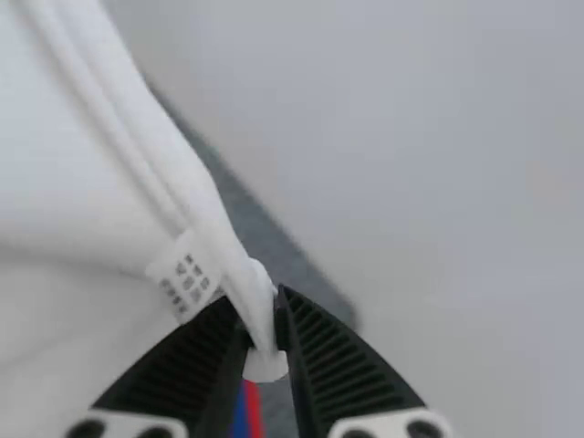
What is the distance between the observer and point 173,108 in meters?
0.546

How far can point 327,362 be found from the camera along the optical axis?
95 millimetres

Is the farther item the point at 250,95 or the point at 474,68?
the point at 250,95

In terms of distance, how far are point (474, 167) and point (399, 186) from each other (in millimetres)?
80

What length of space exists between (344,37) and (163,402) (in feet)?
1.348

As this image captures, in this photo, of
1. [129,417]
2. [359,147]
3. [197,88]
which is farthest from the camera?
[197,88]

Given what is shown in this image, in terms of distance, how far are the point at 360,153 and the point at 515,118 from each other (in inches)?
6.13

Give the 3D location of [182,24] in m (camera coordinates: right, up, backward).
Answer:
(-0.138, 0.229, -0.483)

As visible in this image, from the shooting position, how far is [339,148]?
0.475 meters

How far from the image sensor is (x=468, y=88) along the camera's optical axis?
15.24 inches

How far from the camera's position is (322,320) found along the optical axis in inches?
4.33

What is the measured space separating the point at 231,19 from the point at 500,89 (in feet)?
0.968

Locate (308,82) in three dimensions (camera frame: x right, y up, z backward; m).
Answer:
(0.009, 0.153, -0.459)

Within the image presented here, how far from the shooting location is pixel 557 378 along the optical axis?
0.461 m

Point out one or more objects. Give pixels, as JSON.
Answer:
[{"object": "small label", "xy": [188, 274]}, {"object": "white shirt", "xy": [74, 163]}]

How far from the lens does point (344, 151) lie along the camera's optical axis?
0.474m

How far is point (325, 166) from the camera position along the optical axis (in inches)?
19.44

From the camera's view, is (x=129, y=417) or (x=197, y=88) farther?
(x=197, y=88)
